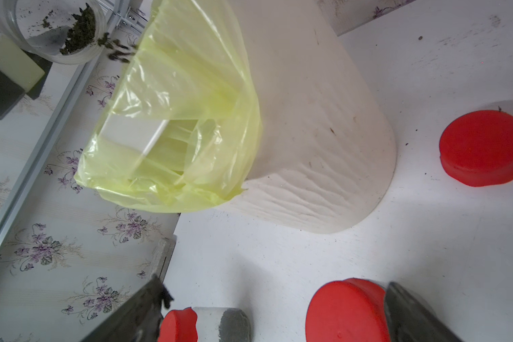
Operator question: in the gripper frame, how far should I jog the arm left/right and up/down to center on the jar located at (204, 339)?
The in-plane displacement from the gripper axis to the jar located at (204, 339) amounts to 9.6 cm left and 26.0 cm down.
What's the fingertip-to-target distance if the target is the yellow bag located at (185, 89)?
My estimate: 10.2 cm.
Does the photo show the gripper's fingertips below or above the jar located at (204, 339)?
In the photo, the gripper's fingertips are above the jar located at (204, 339).
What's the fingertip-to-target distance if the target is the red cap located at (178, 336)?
My estimate: 29.3 cm.
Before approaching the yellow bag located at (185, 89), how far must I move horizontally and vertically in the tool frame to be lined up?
It's 4.6 cm left and 6.8 cm up in the gripper's frame.
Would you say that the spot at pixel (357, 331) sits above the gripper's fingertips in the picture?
No.
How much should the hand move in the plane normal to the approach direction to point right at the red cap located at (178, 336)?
The alignment correction needed for the red cap located at (178, 336) in the tool frame is 12.4 cm left and 24.0 cm down.
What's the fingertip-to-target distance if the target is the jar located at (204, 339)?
My estimate: 30.3 cm.
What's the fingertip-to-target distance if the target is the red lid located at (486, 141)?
My estimate: 25.5 cm.
